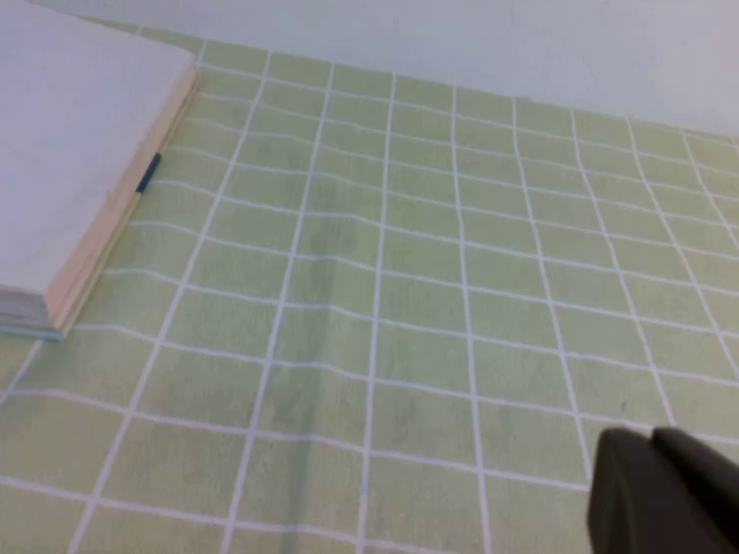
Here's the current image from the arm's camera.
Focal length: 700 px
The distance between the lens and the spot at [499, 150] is 50.8 cm.
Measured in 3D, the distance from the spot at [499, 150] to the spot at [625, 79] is 13.7 cm.
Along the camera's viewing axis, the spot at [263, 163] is 43.6 cm out.
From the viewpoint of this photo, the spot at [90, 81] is 43.2 cm away.
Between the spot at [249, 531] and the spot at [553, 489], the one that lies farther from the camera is the spot at [553, 489].
